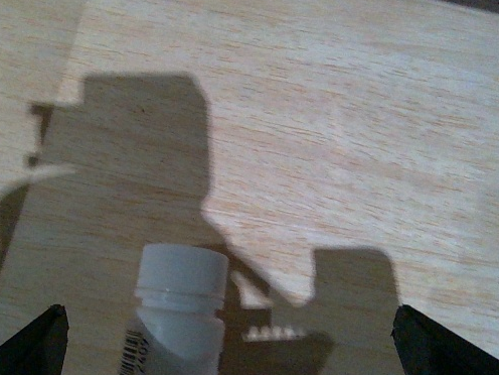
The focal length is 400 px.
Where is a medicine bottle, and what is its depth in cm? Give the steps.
Location: (168, 368)
Edges: (123, 347), (218, 360)
Apparent size = sqrt((218 - 123)**2 + (360 - 347)**2) = 96 px
Actual size ~ 2.4 cm
Depth = focal length * actual size / apparent size = 400 * 2.4 / 96 = 10.0 cm
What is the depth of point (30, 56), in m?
0.153
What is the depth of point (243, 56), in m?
0.152
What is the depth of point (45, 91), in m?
0.150
